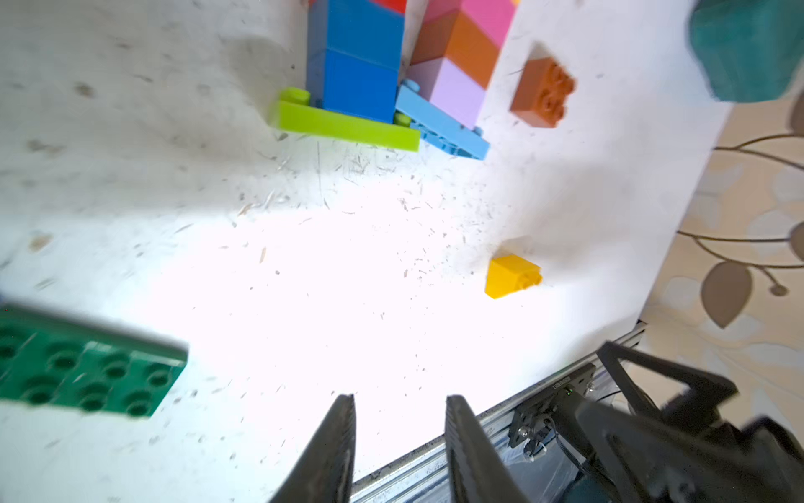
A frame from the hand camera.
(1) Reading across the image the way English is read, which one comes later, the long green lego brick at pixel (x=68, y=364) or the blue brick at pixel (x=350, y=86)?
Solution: the blue brick
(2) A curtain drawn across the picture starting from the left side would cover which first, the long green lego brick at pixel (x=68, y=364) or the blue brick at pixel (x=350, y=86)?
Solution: the long green lego brick
